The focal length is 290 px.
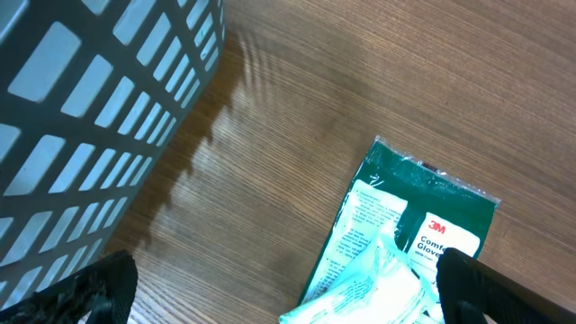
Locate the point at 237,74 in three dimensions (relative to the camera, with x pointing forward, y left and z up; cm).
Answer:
(29.3, 5.3, 8.9)

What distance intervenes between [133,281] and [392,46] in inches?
12.13

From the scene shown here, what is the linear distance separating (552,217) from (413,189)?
148 millimetres

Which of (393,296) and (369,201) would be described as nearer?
(393,296)

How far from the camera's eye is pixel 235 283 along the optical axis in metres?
0.270

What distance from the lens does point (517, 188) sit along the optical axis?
0.290m

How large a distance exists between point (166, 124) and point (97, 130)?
85 mm

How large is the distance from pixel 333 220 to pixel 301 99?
123 mm

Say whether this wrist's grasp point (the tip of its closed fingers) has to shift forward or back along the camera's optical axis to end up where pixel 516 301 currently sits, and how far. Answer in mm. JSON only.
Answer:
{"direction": "back", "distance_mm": 31}

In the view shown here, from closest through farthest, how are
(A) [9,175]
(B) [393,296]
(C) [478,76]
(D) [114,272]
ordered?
(D) [114,272] → (A) [9,175] → (B) [393,296] → (C) [478,76]

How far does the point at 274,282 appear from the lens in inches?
10.69

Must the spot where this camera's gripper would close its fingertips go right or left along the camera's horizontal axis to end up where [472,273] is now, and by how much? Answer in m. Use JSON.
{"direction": "right", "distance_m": 0.050}

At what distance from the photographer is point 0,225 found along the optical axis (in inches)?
4.44

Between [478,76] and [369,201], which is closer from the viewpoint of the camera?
[369,201]

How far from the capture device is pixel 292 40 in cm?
29.9

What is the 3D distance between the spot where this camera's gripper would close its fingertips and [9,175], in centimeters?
10.3

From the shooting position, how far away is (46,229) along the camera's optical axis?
0.145m

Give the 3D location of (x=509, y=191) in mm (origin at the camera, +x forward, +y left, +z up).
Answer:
(289, -220, -28)

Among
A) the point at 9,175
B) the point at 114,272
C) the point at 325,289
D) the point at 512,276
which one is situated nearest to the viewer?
the point at 114,272

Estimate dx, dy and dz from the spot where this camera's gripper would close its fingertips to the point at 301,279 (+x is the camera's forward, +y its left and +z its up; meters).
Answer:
(0.177, -0.012, -0.075)

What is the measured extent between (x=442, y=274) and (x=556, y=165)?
305 millimetres

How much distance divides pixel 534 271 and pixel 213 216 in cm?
31.4

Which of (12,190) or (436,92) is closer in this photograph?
(12,190)

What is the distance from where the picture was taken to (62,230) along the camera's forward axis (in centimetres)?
15.9

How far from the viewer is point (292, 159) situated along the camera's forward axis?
0.934 feet

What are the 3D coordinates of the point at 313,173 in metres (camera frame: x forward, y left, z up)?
(0.284, -0.023, -0.010)

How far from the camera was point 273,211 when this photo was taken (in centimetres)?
27.9
